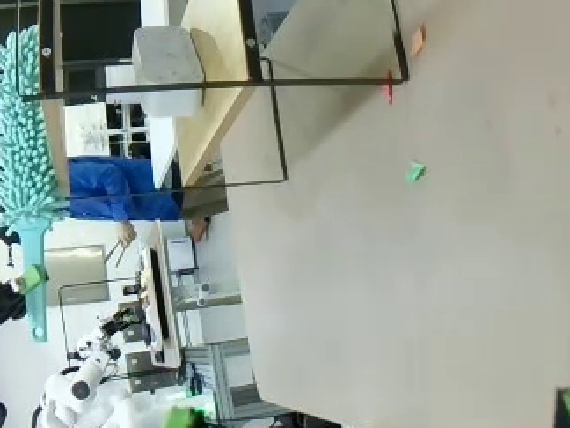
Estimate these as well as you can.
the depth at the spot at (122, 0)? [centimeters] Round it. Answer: 480 centimeters
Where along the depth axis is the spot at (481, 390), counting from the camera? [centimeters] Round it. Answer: 53 centimeters
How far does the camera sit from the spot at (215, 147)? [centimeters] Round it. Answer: 73 centimeters
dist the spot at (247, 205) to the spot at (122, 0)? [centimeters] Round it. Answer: 418 centimeters
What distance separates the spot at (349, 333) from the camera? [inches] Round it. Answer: 32 inches
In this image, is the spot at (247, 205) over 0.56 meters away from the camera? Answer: yes
